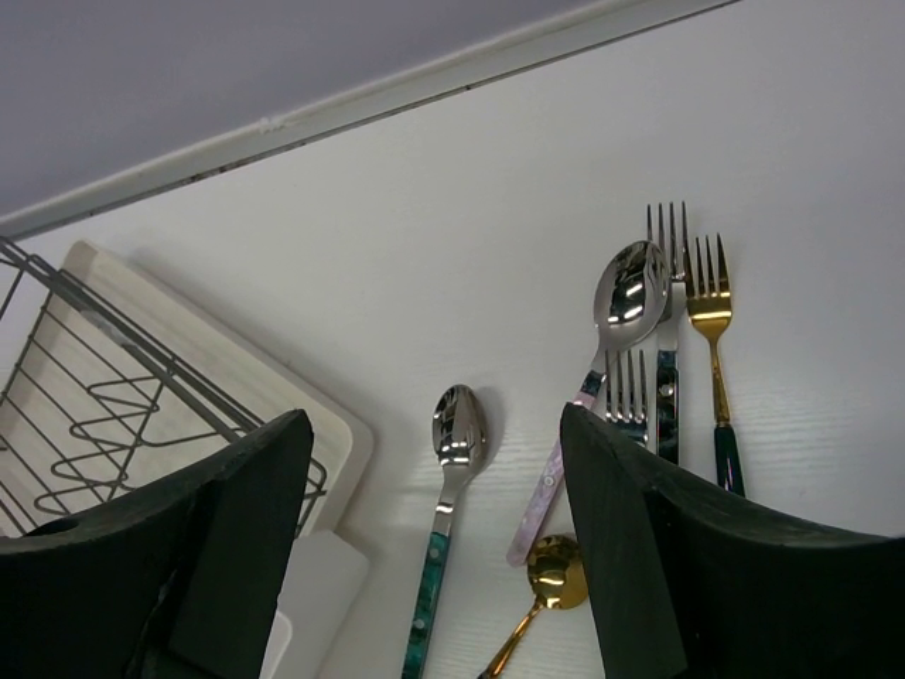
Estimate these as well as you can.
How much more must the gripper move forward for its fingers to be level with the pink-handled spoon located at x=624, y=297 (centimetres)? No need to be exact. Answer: 14 centimetres.
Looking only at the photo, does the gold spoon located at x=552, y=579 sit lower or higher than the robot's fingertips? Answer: In the photo, the gold spoon located at x=552, y=579 appears lower than the robot's fingertips.
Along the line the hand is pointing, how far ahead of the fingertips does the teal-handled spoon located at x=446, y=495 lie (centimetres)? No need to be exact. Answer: Still 8 centimetres.
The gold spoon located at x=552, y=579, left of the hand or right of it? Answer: Right, judging by the image.
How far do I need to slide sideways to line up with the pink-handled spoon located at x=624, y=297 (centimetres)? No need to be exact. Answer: Should be 10 centimetres right.
